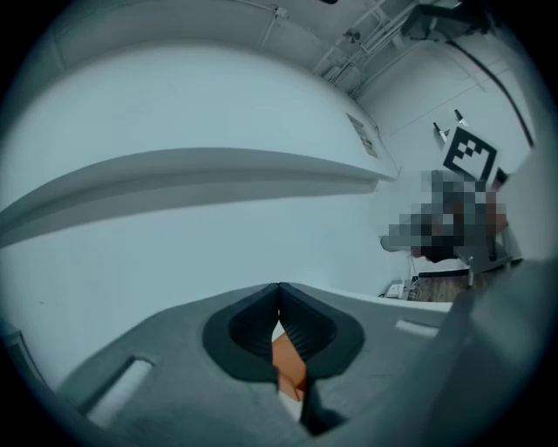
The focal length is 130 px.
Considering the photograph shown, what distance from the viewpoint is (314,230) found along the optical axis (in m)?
0.711

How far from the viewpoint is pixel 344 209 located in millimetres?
868

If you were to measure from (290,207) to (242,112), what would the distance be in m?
0.487

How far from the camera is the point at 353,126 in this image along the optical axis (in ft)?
3.138

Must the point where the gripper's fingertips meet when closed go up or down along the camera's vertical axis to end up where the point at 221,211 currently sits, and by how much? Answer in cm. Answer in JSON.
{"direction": "up", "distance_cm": 9.9}

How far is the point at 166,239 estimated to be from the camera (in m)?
0.393

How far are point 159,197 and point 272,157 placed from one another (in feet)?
1.574

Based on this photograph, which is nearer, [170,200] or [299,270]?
[170,200]

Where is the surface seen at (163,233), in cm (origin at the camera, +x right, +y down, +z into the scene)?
(-42.8, 3.9, 39.1)

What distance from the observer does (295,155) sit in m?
0.534

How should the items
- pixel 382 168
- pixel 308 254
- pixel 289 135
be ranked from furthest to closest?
pixel 382 168 → pixel 308 254 → pixel 289 135

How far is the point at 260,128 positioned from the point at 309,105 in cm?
50.4

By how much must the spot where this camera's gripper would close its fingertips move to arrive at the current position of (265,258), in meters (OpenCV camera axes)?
(-0.071, 0.104, 0.451)

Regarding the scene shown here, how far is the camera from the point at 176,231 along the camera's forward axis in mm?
417

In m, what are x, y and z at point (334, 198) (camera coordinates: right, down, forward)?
(0.364, -0.163, 0.835)

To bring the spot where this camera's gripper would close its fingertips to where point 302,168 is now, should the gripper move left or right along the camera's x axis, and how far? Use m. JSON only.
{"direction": "right", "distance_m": 0.111}

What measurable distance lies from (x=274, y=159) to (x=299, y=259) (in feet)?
1.590

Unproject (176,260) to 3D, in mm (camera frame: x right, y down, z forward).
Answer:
(-377, 138, 399)

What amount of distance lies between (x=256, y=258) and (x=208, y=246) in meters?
0.201

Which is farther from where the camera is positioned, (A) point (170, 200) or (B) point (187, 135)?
(A) point (170, 200)

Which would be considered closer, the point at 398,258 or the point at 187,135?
the point at 187,135

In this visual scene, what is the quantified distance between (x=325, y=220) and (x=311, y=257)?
24.0cm

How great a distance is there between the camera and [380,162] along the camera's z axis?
3.402ft

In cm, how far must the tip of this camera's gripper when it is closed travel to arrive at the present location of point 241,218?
47.1

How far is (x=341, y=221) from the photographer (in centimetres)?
82.9

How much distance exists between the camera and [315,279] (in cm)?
66.0

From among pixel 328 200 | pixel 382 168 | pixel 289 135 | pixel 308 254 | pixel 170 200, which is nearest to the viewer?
pixel 170 200
